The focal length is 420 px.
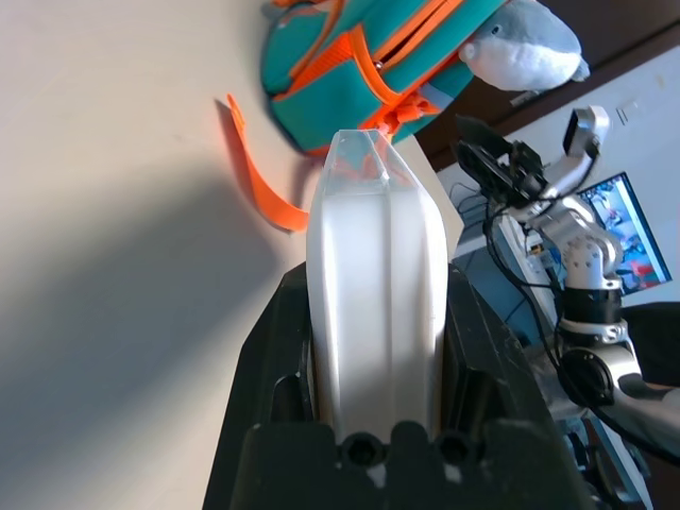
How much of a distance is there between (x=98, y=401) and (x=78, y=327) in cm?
3.3

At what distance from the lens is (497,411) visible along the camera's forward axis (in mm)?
71

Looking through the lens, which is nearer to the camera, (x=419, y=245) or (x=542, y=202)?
(x=419, y=245)

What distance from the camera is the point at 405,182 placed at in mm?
91

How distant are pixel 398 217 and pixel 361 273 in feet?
0.044

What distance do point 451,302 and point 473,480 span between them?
0.148 ft

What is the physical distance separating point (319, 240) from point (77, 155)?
7.43 inches

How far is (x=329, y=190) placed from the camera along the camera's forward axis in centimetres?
8.7

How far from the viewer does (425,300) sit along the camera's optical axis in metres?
0.085

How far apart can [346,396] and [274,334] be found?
0.020m

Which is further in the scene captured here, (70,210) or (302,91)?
(302,91)

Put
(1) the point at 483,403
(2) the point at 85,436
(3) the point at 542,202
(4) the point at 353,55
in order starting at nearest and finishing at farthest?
(1) the point at 483,403 → (2) the point at 85,436 → (4) the point at 353,55 → (3) the point at 542,202

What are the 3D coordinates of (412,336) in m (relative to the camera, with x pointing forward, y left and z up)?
(0.086, -0.015, -0.016)

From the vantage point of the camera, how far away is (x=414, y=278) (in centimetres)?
8.4

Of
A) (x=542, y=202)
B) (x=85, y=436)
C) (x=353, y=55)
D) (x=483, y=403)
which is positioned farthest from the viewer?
(x=542, y=202)

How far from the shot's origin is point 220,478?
0.061 metres

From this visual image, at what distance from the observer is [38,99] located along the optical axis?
0.673 ft

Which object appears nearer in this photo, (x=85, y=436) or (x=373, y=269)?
(x=373, y=269)

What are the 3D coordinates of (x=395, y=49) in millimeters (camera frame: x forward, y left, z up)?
(336, -44, 168)

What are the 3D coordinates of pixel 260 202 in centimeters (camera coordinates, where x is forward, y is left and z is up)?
(31.7, 6.1, 4.2)

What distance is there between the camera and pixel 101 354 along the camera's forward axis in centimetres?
18.6

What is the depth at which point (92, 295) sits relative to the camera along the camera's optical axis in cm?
19.3

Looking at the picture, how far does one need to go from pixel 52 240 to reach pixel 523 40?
13.39 inches
